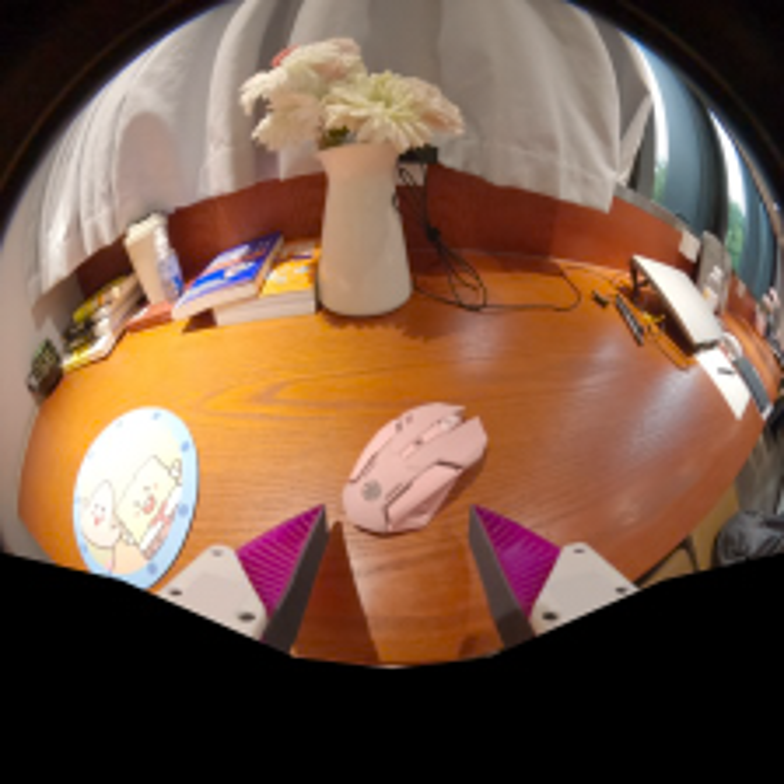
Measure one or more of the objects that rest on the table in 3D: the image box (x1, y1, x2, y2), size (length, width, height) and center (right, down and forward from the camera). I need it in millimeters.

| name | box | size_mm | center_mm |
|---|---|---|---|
| pink computer mouse | [343, 402, 486, 532] | [117, 62, 39] | [17, 54, 215] |

